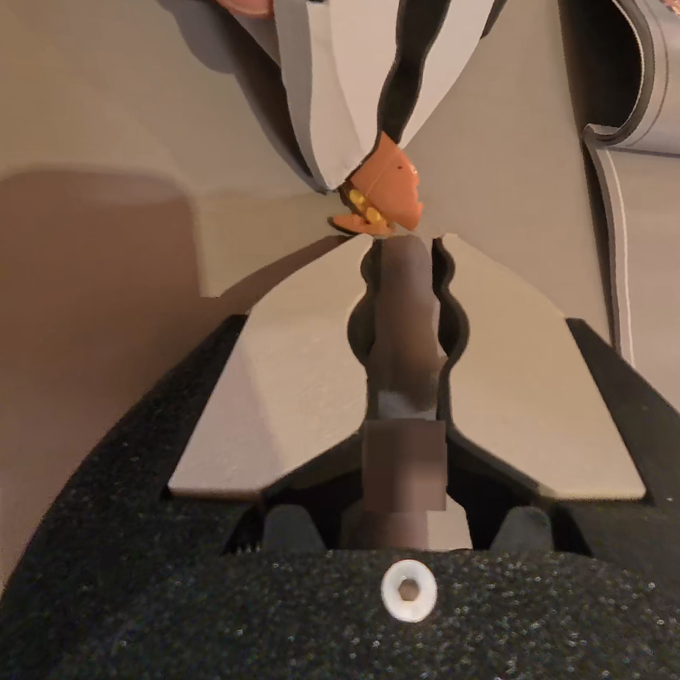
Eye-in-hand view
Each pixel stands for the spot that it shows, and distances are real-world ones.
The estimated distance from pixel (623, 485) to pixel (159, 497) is 6 centimeters.
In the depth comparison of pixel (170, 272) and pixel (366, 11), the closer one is pixel (366, 11).
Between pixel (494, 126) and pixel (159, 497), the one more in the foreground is pixel (159, 497).
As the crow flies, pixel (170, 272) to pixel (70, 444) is 5 centimeters.
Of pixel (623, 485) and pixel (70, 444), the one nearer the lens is pixel (623, 485).
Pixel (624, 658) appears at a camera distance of 5 centimeters.
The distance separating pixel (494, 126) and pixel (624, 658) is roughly 17 centimeters.
